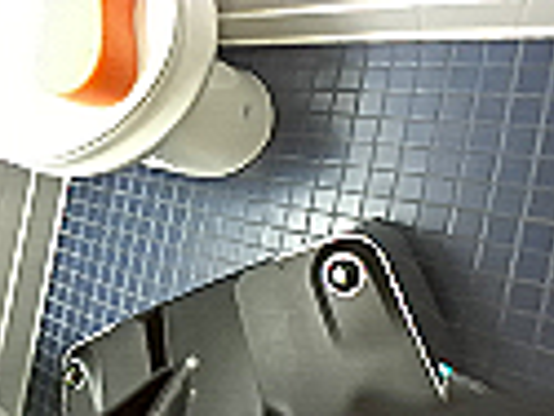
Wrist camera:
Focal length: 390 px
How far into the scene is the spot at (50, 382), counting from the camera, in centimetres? 109.4 centimetres, roughly.
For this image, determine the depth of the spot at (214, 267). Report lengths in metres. That's 0.915 metres.
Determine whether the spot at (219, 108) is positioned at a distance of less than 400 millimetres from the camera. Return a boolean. False
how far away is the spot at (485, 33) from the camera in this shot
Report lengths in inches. Estimated at 28.7 inches.
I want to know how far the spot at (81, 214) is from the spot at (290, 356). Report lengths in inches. It's about 32.7 inches.
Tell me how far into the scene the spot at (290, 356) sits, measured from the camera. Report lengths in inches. Its depth is about 21.3 inches.
